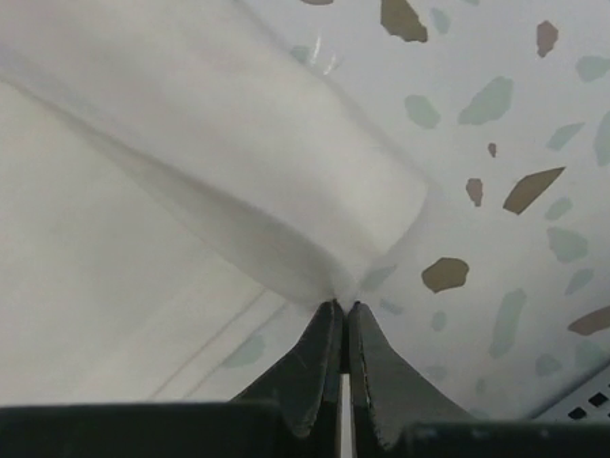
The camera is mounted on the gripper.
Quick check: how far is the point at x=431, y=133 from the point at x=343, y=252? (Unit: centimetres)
5.0 cm.

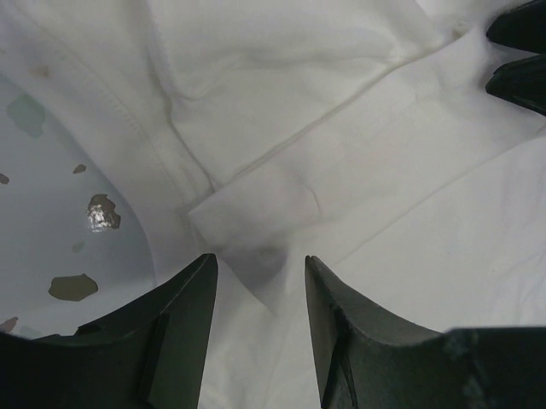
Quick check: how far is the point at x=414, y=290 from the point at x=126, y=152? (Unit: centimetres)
20.3 cm.

